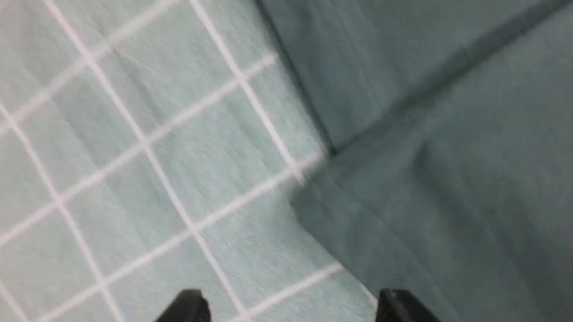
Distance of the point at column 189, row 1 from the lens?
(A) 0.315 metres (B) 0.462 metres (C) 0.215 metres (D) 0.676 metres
(C) 0.215 metres
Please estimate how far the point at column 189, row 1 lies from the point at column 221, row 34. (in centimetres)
1.7 centimetres
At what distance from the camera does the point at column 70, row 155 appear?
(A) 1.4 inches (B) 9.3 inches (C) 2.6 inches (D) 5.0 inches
(B) 9.3 inches
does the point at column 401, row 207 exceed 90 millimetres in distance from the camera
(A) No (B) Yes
(B) Yes
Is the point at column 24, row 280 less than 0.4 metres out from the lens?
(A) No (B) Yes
(B) Yes
